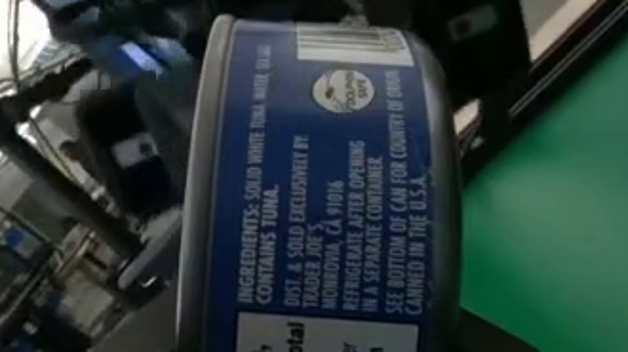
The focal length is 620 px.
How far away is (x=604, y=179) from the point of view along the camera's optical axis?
1.671 feet

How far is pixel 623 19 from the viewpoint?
0.64 m

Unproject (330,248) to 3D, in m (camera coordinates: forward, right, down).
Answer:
(0.072, 0.002, 0.008)

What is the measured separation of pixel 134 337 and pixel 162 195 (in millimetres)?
200

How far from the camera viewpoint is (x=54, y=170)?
1.05 metres

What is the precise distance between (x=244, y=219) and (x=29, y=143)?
1078mm

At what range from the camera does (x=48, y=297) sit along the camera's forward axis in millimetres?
4409

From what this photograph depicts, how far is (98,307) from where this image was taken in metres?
4.58

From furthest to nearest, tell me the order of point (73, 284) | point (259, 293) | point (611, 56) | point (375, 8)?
point (73, 284)
point (611, 56)
point (375, 8)
point (259, 293)

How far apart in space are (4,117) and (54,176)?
13.3cm

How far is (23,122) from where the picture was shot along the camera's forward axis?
1041 millimetres

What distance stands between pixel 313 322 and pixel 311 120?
2.5 cm

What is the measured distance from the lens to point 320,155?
0.08 meters

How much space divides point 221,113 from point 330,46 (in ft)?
0.07

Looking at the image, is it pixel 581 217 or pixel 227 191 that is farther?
pixel 581 217

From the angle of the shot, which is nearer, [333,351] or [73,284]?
[333,351]

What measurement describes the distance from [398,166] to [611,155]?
0.50 m

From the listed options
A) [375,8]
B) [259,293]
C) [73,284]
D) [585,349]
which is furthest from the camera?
[73,284]

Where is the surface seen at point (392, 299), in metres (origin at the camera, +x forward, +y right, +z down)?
(0.073, 0.009, 0.014)

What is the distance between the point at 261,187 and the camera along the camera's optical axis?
0.07 m

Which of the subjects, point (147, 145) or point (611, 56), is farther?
point (611, 56)

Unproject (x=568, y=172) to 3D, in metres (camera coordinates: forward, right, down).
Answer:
(0.550, 0.212, -0.003)

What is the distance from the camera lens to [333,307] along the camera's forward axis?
7.2cm
